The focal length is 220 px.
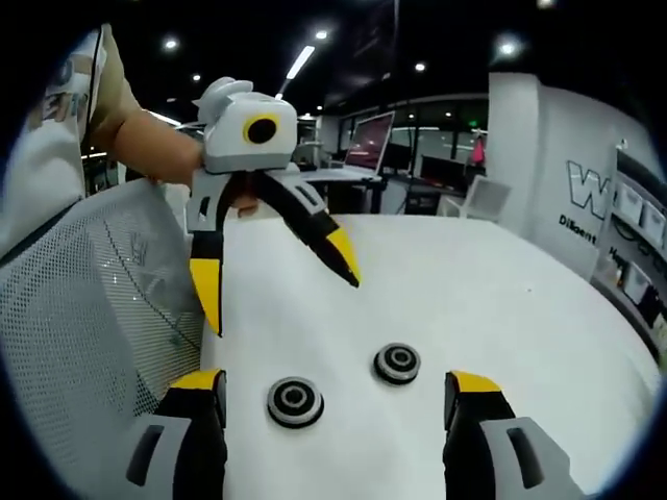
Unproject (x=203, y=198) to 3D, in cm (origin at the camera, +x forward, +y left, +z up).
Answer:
(14.4, 10.3, 5.3)

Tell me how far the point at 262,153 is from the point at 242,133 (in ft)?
0.084

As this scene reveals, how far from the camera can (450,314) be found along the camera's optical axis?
27.2cm

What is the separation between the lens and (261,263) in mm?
348

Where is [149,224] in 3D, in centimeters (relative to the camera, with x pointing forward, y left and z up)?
(20.3, 23.8, 5.3)

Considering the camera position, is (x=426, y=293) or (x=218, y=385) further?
(x=426, y=293)

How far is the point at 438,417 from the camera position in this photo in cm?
14.4

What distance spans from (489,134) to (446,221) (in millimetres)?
1893

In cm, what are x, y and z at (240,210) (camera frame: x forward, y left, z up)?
(22.1, 10.5, 6.1)

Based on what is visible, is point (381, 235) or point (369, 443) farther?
point (381, 235)

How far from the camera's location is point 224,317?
0.757ft

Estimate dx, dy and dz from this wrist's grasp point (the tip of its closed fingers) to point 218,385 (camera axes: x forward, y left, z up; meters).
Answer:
(-0.041, 0.061, 0.004)

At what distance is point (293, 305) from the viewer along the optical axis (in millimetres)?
264

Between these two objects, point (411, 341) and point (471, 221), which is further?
point (471, 221)

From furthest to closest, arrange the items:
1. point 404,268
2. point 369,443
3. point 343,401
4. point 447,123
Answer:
point 447,123 → point 404,268 → point 343,401 → point 369,443

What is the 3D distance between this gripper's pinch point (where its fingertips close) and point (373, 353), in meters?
0.095

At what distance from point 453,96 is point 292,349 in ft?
12.320

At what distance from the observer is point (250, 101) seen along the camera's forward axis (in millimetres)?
117

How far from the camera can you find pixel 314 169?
817mm

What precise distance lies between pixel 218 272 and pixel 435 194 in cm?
215.2

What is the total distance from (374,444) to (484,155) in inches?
101.05

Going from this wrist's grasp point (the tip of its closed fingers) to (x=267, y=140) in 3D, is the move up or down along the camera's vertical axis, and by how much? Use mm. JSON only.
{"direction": "up", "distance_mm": 159}

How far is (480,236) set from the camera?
63.4cm

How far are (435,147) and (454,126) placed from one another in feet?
1.770

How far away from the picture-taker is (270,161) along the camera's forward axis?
0.165 metres

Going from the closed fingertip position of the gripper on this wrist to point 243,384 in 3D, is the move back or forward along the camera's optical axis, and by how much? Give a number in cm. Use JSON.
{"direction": "forward", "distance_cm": 3.5}

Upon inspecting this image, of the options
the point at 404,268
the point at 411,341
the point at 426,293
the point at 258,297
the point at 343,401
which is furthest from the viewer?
the point at 404,268
